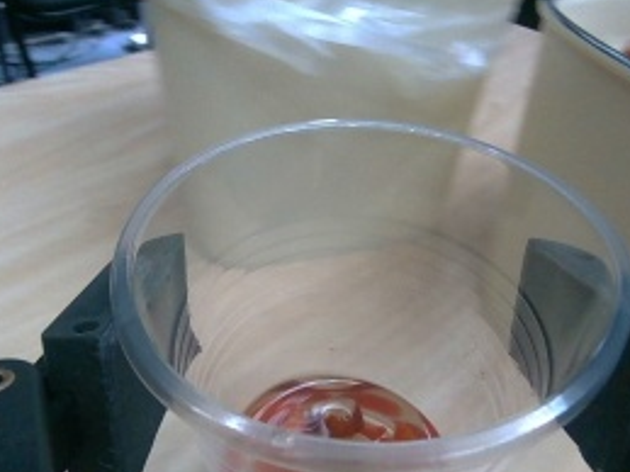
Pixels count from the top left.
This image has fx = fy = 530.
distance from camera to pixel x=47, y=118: 36.9 cm.
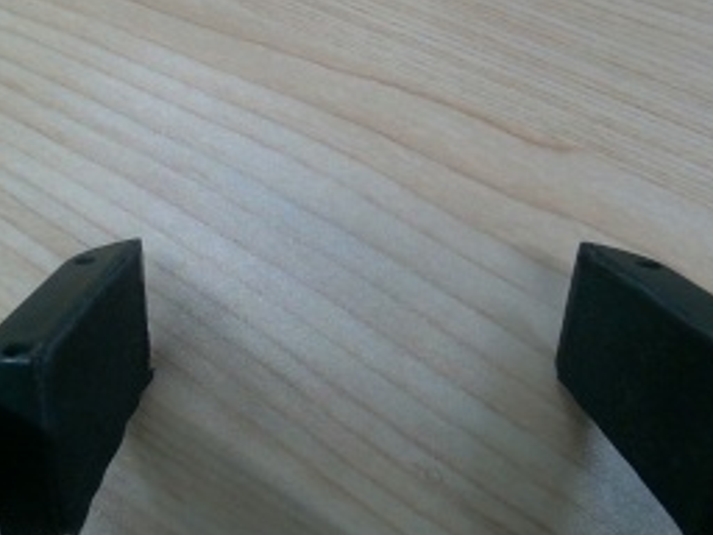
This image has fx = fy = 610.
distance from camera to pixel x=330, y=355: 10.7 cm.
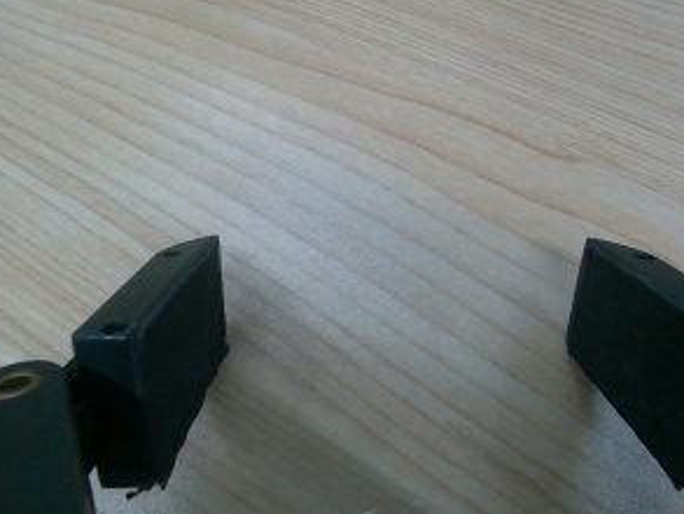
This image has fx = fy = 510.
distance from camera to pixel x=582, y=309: 8.8 cm.
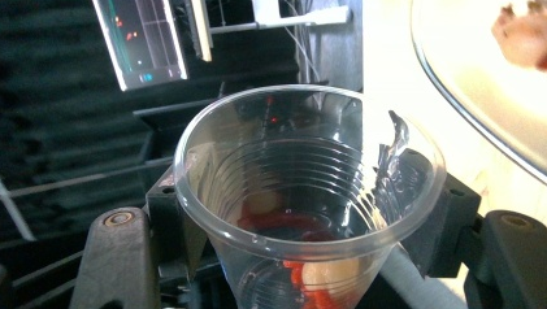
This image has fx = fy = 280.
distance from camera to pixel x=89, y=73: 166.2 cm.
